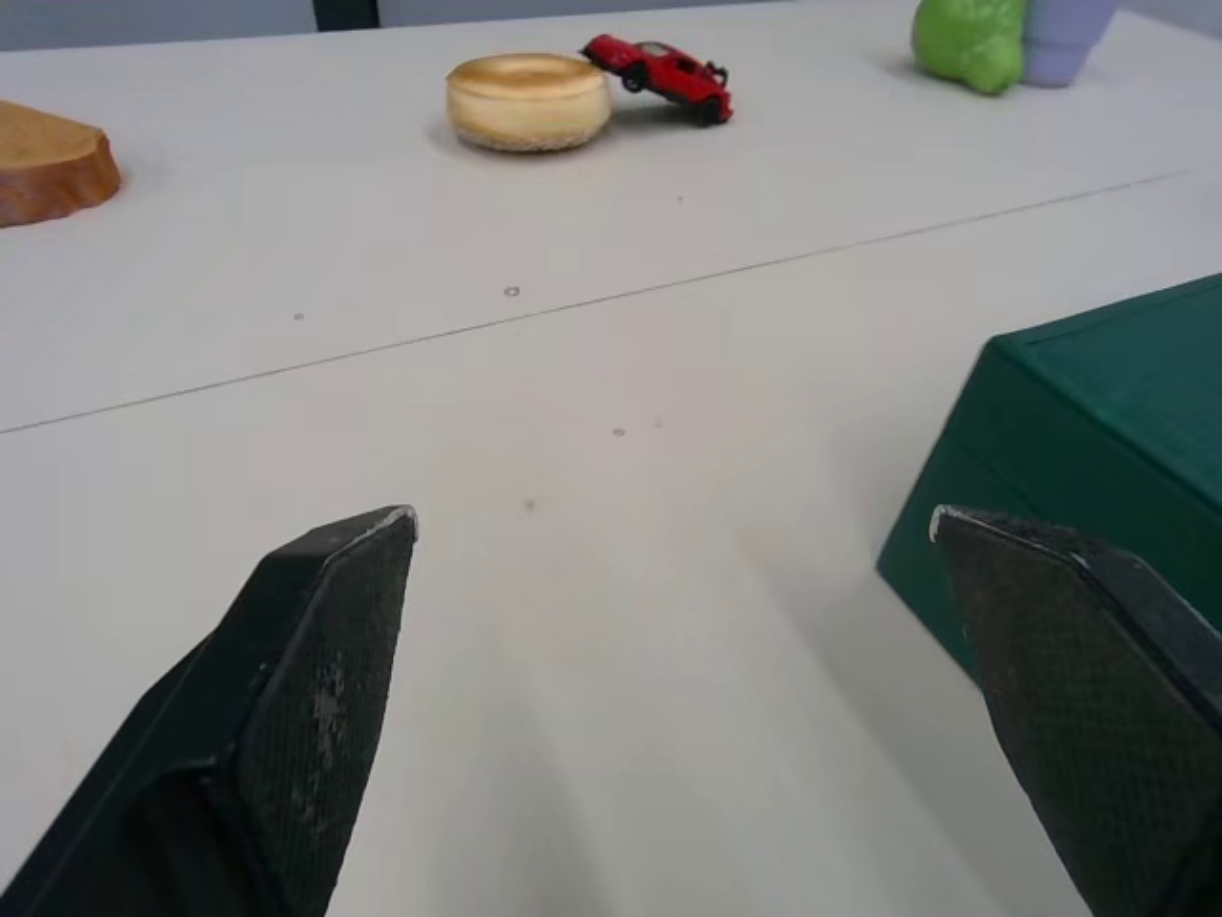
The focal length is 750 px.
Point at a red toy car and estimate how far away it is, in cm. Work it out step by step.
Pixel: (652, 65)
Edges: (592, 40), (729, 103)
Span in pixels = sqrt((729 - 592)^2 + (103 - 40)^2) = 151 px
Actual span: about 9.0 cm
Distance from the camera = focal length * actual span / span in pixels = 750 * 9.0 / 151 = 44.7 cm
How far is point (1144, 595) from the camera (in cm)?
6.9
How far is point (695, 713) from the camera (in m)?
0.19
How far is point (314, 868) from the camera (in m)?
0.07
